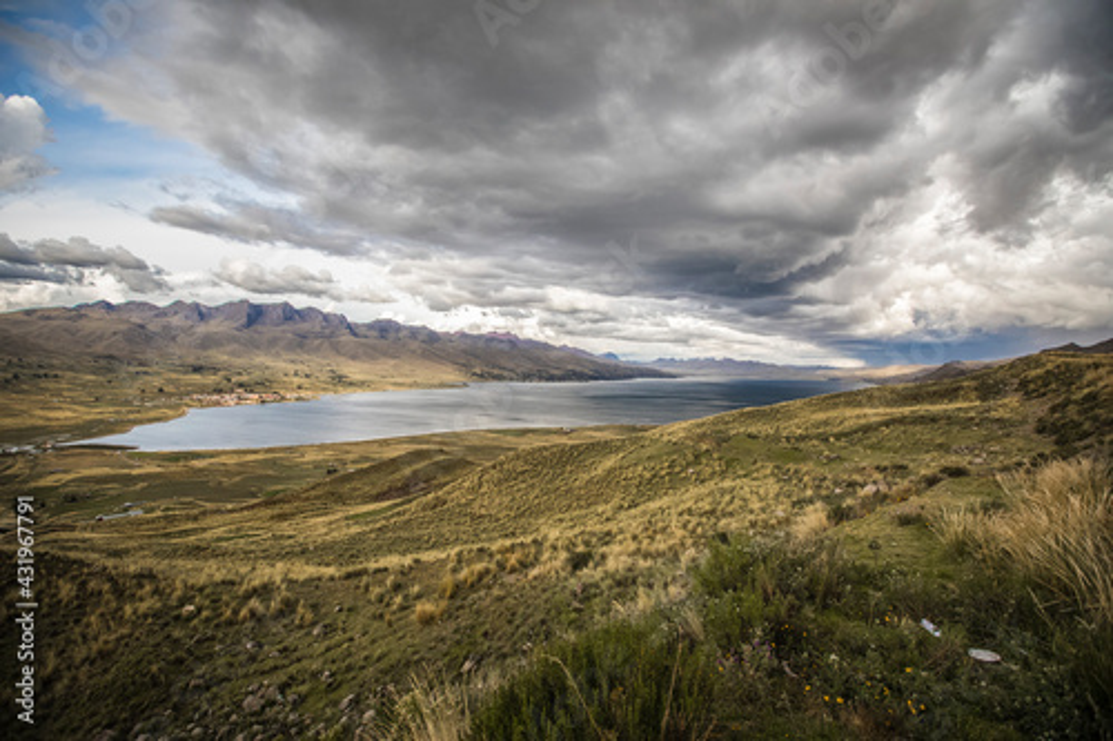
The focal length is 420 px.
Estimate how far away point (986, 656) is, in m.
3.578
